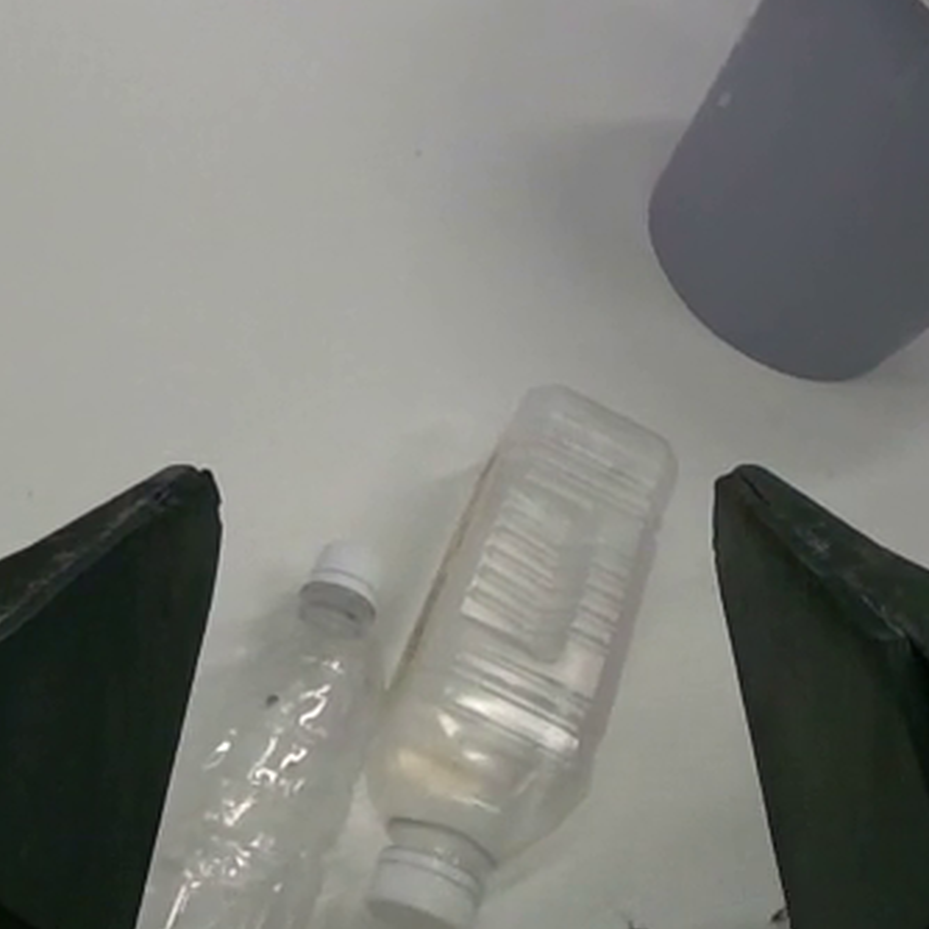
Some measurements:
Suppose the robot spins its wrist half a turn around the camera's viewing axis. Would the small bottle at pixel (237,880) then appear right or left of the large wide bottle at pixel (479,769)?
right
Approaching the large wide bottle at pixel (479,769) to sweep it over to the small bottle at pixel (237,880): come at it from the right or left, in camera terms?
right
